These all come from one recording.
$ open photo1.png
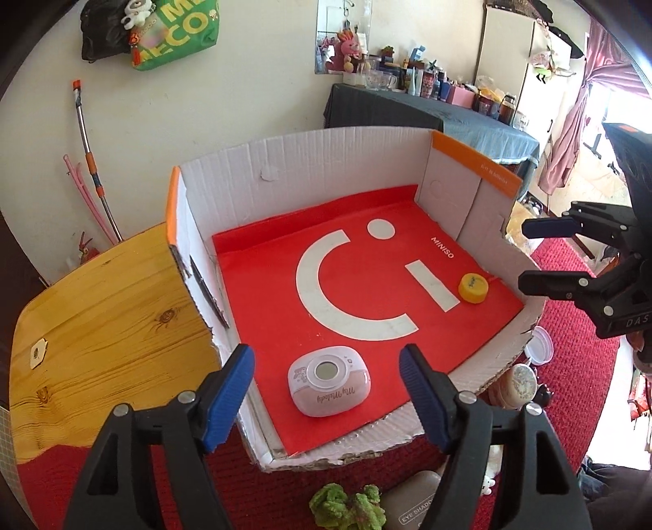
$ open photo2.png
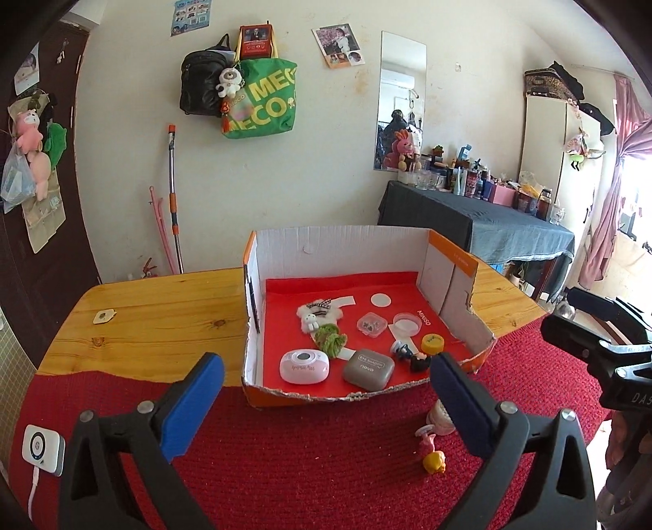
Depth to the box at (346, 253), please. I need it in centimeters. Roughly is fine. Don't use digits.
Thirty-eight centimetres.
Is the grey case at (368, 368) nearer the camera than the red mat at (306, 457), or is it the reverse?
The red mat.
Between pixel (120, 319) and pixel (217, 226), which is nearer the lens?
Pixel (120, 319).
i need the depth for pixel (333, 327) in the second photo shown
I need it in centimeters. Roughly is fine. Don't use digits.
Thirty centimetres.
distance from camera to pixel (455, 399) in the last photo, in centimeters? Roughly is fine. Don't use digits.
Eight centimetres.
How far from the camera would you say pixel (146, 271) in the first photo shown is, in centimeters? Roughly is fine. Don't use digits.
Twenty-four centimetres.
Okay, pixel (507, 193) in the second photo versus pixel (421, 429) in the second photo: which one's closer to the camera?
Pixel (421, 429) in the second photo.
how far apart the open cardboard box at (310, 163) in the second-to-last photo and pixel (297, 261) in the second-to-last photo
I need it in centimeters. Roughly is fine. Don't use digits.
Ten centimetres.
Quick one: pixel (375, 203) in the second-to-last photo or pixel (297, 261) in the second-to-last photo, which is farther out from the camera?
Pixel (375, 203) in the second-to-last photo.
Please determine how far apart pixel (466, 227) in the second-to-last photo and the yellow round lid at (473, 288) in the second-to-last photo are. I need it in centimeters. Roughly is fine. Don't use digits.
Nine centimetres.
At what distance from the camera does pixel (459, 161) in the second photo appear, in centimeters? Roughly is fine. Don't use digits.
One hundred twenty-three centimetres.
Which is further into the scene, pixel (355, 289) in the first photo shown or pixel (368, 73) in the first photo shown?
Pixel (368, 73) in the first photo shown.
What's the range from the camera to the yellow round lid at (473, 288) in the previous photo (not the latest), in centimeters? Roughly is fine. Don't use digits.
Twenty-one centimetres.
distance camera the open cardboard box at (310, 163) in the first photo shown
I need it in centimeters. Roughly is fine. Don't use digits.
Twenty-two centimetres.
